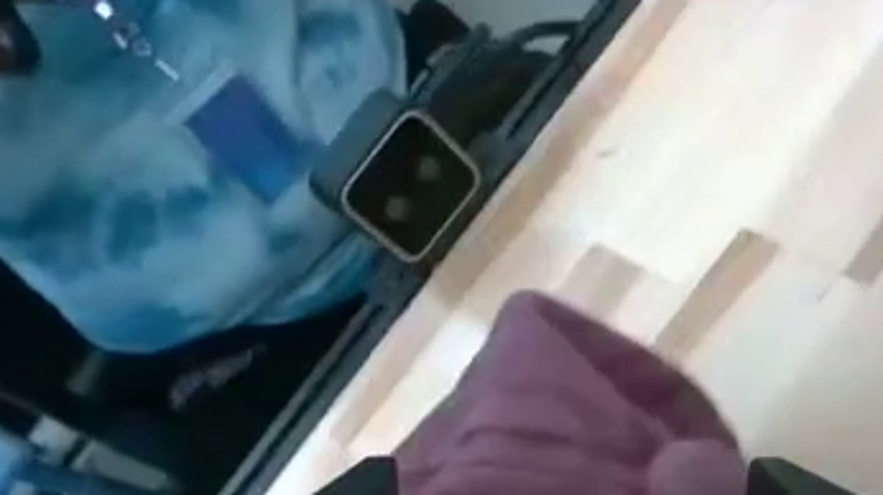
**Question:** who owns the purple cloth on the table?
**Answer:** Can't tell from the photo.

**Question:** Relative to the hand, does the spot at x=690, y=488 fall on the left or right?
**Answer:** right

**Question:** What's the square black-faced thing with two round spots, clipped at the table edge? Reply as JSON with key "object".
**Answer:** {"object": "camera or sensor module"}

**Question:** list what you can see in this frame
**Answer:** A wooden tabletop, a purple cloth, dark gripper tips, a square device with a black face, and someone in a blue and white patterned top with a badge.

